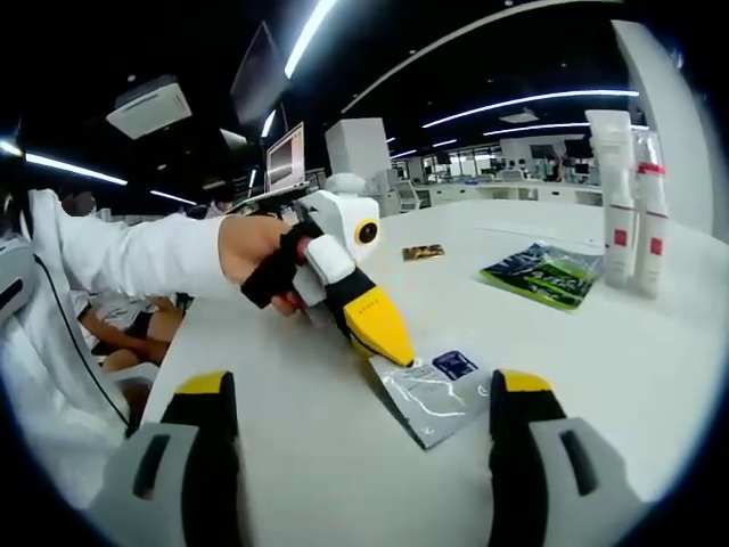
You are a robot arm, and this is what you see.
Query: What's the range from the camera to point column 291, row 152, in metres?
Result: roughly 0.827 m
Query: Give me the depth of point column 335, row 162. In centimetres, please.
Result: roughly 457.5 cm
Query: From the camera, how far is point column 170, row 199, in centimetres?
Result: roughly 399.1 cm
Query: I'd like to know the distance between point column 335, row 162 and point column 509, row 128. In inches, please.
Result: roughly 156.0 in
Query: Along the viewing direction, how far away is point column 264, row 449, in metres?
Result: roughly 0.096 m
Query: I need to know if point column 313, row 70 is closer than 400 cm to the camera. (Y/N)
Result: Y
